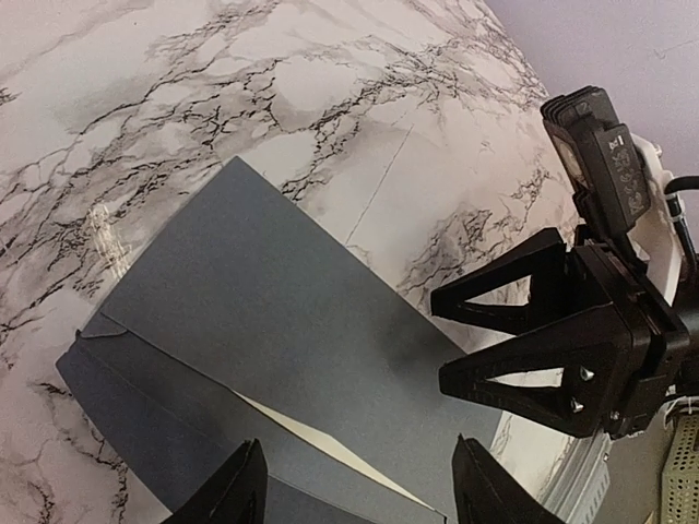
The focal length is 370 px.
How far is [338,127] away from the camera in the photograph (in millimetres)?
204

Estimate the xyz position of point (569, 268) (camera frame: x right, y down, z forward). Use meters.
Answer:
(0.109, -0.001, 0.167)

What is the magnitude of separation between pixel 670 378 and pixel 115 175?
248 mm

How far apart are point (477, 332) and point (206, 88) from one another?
0.21 meters

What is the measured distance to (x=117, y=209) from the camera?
131mm

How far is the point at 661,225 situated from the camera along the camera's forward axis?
112 millimetres

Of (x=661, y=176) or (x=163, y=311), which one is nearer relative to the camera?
(x=661, y=176)

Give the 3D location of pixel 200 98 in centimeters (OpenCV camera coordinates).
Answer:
(-7.9, -8.7, 16.3)

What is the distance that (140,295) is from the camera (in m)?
0.13

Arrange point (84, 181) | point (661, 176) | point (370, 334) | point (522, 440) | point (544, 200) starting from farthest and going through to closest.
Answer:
point (544, 200) > point (522, 440) > point (370, 334) > point (84, 181) > point (661, 176)

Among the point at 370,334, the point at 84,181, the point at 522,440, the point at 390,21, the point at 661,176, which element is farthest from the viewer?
the point at 390,21

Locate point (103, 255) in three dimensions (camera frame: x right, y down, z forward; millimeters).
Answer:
(-102, -6, 125)

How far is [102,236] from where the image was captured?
0.413 feet

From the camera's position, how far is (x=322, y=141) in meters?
0.20

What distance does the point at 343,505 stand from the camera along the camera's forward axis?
5.88 inches

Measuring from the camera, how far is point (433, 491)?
175 mm

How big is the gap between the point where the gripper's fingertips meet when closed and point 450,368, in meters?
0.07

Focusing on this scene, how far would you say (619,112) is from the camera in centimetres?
41.0

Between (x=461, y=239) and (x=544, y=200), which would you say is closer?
(x=461, y=239)

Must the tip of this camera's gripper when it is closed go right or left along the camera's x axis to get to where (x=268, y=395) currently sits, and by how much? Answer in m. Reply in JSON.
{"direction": "left", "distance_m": 0.038}

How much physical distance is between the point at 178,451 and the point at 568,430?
0.16 meters

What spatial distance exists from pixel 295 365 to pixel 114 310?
81 millimetres

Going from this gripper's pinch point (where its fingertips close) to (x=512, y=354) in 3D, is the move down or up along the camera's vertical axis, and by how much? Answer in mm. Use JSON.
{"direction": "up", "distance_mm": 20}

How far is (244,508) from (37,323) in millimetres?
106

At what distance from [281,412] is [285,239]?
78 millimetres

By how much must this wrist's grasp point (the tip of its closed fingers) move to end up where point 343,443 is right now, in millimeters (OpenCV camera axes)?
(-7, 28, 66)

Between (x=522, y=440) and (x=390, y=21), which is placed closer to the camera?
(x=522, y=440)
